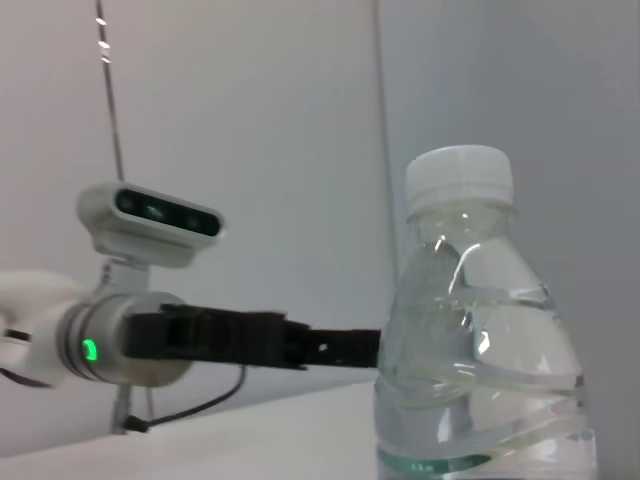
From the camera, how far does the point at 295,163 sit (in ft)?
2.72

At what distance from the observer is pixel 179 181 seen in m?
0.79

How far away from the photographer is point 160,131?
2.520ft

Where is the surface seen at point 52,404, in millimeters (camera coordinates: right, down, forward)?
(-344, 205, 767)

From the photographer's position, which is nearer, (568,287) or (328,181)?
(568,287)

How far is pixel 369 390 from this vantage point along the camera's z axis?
2.853 feet

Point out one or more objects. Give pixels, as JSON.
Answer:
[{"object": "matt white cap", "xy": [458, 175]}]

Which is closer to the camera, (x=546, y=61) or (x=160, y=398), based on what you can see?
(x=546, y=61)

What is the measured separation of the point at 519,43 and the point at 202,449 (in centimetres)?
56.5

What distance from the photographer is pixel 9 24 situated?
69.6cm

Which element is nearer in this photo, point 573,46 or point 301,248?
point 573,46

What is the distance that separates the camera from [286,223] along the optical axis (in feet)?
2.74

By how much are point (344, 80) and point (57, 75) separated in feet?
1.19

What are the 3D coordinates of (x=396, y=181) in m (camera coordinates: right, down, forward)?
(0.098, -0.085, 0.851)

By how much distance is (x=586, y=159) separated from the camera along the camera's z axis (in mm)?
550

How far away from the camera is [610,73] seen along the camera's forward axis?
0.52 m

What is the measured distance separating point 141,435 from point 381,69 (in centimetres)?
57.8

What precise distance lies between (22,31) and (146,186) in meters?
0.22
